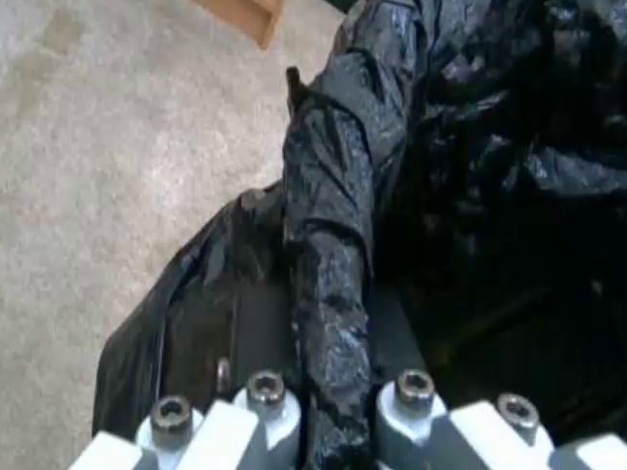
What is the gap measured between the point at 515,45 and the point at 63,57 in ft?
2.067

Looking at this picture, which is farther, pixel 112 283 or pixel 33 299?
pixel 112 283

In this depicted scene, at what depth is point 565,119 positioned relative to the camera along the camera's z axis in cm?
19.1

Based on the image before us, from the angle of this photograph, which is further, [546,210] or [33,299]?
[33,299]

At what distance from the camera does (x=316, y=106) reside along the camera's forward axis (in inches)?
4.84

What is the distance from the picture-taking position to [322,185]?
111 millimetres

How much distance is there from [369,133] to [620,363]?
0.168 metres

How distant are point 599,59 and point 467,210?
0.058 m

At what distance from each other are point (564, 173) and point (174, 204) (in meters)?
0.484

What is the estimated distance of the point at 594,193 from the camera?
204mm

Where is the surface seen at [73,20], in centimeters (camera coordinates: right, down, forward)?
(-35.3, -23.6, 67.9)

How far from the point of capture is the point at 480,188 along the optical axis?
0.656 feet

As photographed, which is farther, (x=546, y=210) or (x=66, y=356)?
(x=66, y=356)

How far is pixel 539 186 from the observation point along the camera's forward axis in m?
0.203

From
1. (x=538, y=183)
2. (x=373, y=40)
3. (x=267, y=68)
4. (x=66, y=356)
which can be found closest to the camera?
(x=373, y=40)

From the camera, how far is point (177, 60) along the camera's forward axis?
761 millimetres

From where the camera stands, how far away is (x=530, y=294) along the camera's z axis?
0.223m

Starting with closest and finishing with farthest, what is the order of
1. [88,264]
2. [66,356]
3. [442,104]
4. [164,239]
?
[442,104], [66,356], [88,264], [164,239]

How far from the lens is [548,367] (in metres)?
0.230

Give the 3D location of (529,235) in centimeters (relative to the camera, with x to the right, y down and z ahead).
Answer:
(9.1, 0.0, 21.2)

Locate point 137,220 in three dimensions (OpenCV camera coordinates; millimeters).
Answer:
(-211, -13, 553)

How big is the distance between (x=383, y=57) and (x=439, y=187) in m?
0.072

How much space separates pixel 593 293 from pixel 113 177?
1.680 ft
